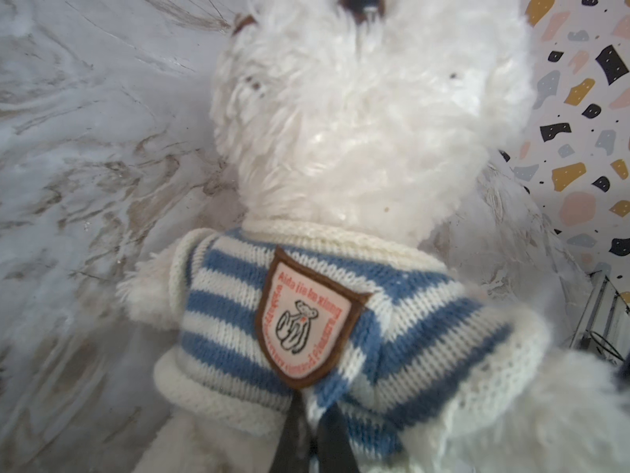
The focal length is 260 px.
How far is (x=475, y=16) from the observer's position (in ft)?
0.306

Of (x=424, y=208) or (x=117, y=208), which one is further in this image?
(x=117, y=208)

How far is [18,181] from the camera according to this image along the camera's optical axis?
0.154 meters

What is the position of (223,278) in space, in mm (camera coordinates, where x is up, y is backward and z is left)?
(-14, -96, 33)

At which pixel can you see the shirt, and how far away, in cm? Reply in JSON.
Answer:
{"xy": [221, 287], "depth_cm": 9.5}

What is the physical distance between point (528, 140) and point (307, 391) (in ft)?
2.238

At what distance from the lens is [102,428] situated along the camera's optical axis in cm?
12.6

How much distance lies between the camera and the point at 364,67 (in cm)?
8.8

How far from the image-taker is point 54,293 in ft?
0.457

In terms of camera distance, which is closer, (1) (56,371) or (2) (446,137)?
(2) (446,137)

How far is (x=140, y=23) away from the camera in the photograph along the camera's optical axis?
24.6cm

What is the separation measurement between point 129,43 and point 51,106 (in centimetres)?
9.0

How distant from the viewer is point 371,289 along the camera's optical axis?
3.03 inches

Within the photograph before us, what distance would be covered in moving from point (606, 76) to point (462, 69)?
609 mm

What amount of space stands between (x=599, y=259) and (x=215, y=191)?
70.4 centimetres

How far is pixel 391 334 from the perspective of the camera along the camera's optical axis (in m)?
0.076

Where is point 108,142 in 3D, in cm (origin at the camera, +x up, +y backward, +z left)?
(6.1, -18.7, 14.4)

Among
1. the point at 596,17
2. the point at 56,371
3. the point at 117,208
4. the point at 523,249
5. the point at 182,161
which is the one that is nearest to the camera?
the point at 56,371
